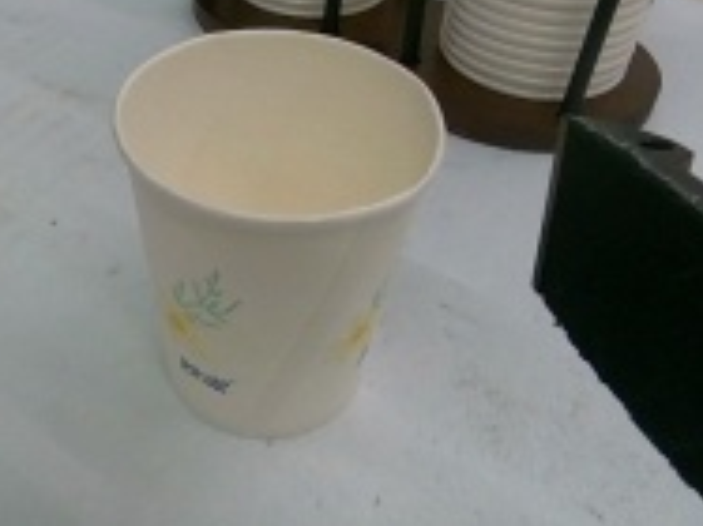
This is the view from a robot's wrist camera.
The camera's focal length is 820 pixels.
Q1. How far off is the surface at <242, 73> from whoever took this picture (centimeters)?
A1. 20.0 cm.

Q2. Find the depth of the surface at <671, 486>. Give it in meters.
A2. 0.214 m.

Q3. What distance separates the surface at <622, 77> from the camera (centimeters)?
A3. 33.6 cm.

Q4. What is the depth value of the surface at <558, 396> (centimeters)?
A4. 23.0 cm.

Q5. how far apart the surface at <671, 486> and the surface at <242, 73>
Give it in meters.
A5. 0.142 m.

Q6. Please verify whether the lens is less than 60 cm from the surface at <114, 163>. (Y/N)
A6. Y.

